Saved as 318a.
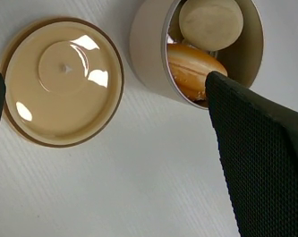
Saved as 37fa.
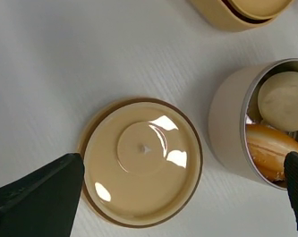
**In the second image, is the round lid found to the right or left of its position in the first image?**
right

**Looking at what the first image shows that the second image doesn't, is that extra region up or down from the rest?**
down

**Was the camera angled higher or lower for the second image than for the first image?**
higher

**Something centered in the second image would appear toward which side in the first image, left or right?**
left

